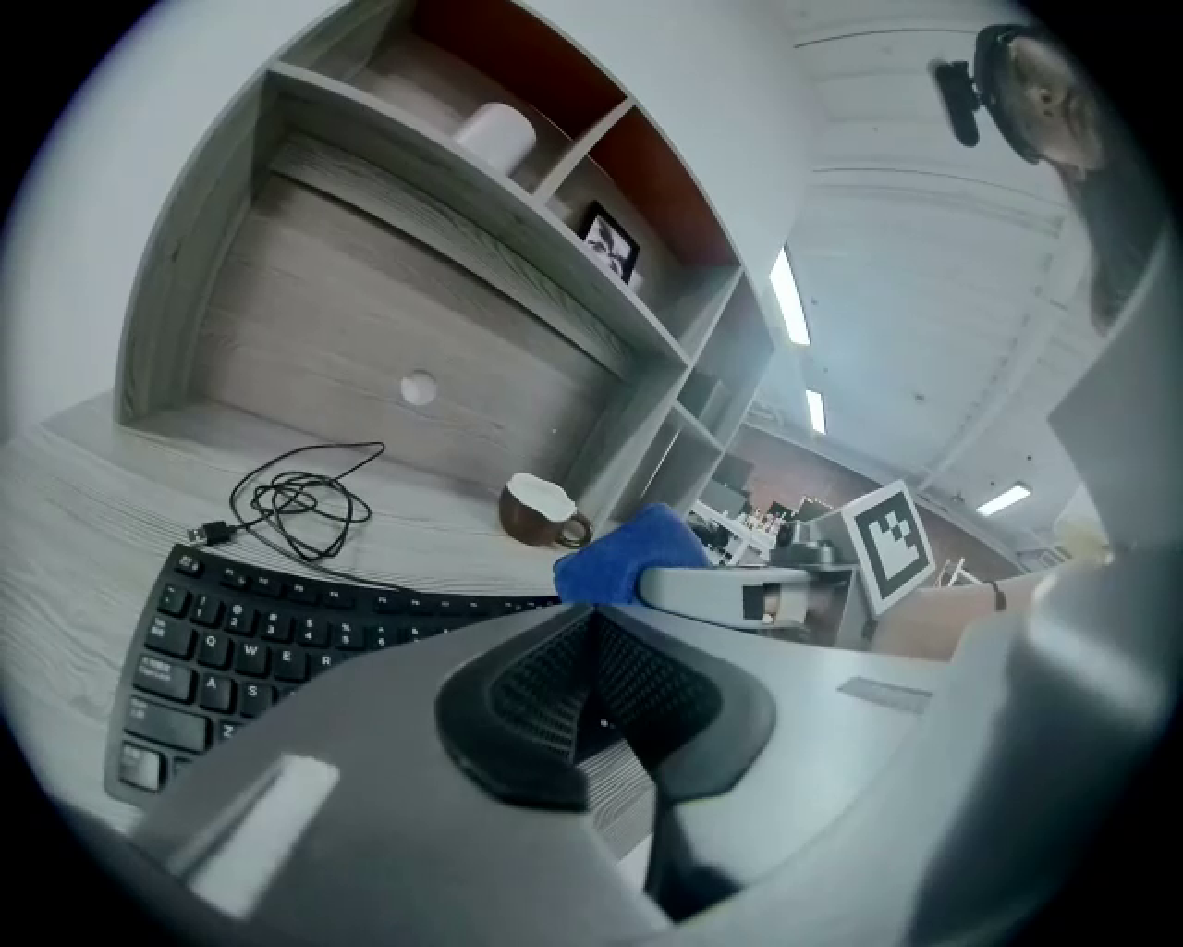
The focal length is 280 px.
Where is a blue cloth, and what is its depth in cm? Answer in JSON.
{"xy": [601, 574], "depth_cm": 17.8}
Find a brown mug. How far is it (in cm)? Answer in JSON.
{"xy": [536, 507], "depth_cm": 33.9}
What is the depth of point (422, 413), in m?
0.355
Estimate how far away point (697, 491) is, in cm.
61.8
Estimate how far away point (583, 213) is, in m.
0.337
